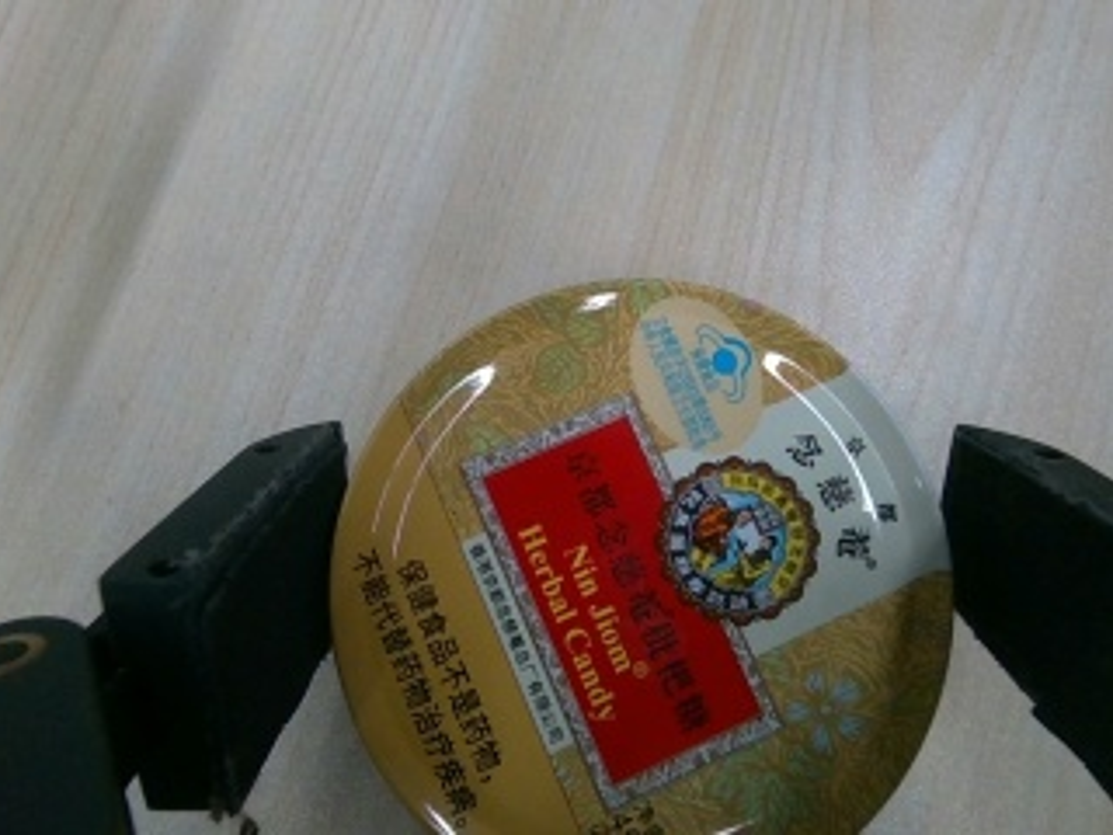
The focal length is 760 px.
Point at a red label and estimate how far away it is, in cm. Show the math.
Pixel: (652, 666)
Edge pixels: (551, 451), (687, 749)
Size in the image = sqrt((687 - 551)^2 + (749 - 451)^2) = 328 px
Physical size: about 3.6 cm
Distance from the camera = focal length * physical size / size in the image = 760 * 3.6 / 328 = 8.3 cm
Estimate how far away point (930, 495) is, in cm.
8.0
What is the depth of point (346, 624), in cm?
7.7
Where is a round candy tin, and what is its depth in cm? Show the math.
Pixel: (641, 572)
Edge pixels: (335, 558), (944, 558)
Size in the image = 944 - 335 = 609 px
Physical size: about 6.2 cm
Distance from the camera = focal length * physical size / size in the image = 760 * 6.2 / 609 = 7.7 cm
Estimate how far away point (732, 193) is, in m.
0.119
